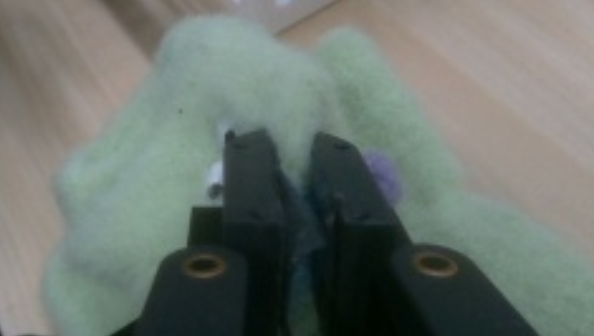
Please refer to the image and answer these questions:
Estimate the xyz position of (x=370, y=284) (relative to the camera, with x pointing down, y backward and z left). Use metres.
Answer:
(0.016, -0.076, -0.010)

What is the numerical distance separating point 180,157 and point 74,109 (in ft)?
0.394

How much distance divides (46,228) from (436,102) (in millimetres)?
152

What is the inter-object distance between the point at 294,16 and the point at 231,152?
147 mm

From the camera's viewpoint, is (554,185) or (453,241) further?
(554,185)

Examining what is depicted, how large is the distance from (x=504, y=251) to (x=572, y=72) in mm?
86

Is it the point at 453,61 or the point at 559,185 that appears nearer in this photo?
the point at 559,185

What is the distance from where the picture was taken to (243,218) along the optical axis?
0.075 meters

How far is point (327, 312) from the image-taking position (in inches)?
3.10

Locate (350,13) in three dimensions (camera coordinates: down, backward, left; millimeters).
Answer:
(-66, -236, -22)

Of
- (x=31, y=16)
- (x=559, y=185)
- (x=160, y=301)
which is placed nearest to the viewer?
(x=160, y=301)

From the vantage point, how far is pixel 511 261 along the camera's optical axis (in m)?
0.171

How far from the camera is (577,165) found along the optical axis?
7.80 inches

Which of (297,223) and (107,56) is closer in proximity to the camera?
(297,223)

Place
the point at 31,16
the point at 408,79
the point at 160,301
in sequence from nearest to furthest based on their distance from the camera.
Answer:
1. the point at 160,301
2. the point at 408,79
3. the point at 31,16

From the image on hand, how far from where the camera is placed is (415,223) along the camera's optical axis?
17.7 cm

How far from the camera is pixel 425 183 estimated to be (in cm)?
18.5

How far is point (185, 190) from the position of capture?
121 mm

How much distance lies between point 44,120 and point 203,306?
18.5 cm

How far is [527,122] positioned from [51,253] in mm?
175

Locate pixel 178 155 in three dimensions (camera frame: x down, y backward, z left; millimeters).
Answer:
(-3, -121, 27)

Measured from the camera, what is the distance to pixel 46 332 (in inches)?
6.91

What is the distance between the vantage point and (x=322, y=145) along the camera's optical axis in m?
0.098
